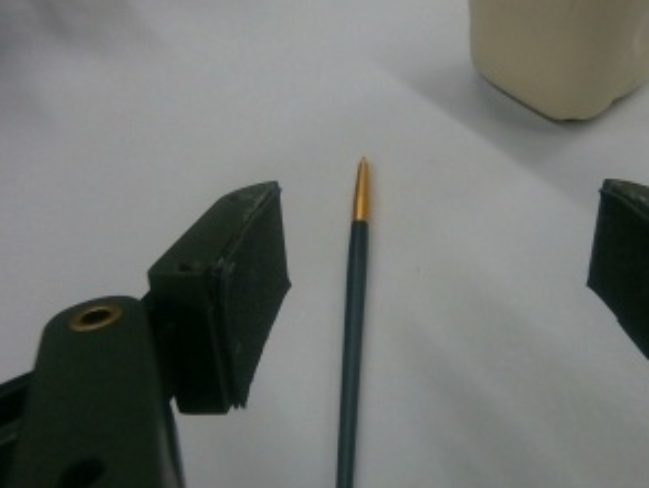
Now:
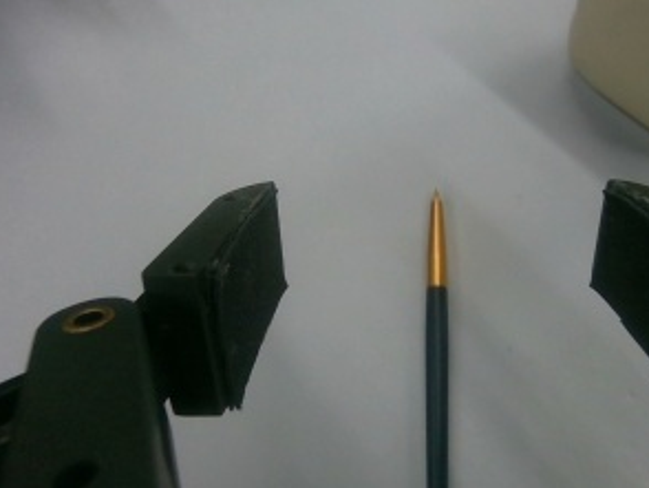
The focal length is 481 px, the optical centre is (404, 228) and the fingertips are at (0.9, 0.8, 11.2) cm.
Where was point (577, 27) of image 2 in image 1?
[473, 31]
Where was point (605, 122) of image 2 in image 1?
[504, 109]
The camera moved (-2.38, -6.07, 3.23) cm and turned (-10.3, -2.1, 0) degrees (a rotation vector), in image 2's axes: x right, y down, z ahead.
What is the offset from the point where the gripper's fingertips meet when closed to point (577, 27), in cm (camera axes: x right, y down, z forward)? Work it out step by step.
Same point in image 1: (473, 31)
Lens distortion: small
Corrected for the turn = (473, 31) rotated by (10.3, 2.1, 0) degrees = (499, -81)
Shift in y = -81 - 27 = -108 px
Pixels from centre = -81 - 228 = -309 px
Depth = (focal length * move down - pixels from centre * move ahead) / shift = (481 * (-6.07) - (-309) * 3.23) / (-108) = (-2919.67 - (-998.07)) / (-108) = -1921.6 / (-108) = 17.8 cm
Right of the camera = (x - centre x) * depth / focal length = (577 - 404) * 17.8 / 481 = 6.4 cm
Down from the camera = (y - centre y) * depth / focal length = (27 - 228) * 17.8 / 481 = -7.4 cm
Offset = (right, down, depth) - fingertips = (6.4, -7.4, 17.8) - (0.9, 0.8, 11.2) = (5.5, -8.2, 6.6) cm
Would closing now pinch that exact spot? no
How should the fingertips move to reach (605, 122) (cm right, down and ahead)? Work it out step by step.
Same point in image 1: (504, 109)
Lens distortion: small
Corrected for the turn = (504, 109) rotated by (10.3, 2.1, 0) degrees = (530, 10)
Shift in y = 10 - 122 = -112 px
Pixels from centre = 10 - 228 = -218 px
Depth = (focal length * move down - pixels from centre * move ahead) / shift = (481 * (-6.07) - (-218) * 3.23) / (-112) = (-2919.67 - (-704.14)) / (-112) = -2215.53 / (-112) = 19.8 cm
Right of the camera = (x - centre x) * depth / focal length = (605 - 404) * 19.8 / 481 = 8.3 cm
Down from the camera = (y - centre y) * depth / focal length = (122 - 228) * 19.8 / 481 = -4.4 cm
Offset = (right, down, depth) - fingertips = (8.3, -4.4, 19.8) - (0.9, 0.8, 11.2) = (7.4, -5.2, 8.6) cm
Would closing now pinch that exact spot? no
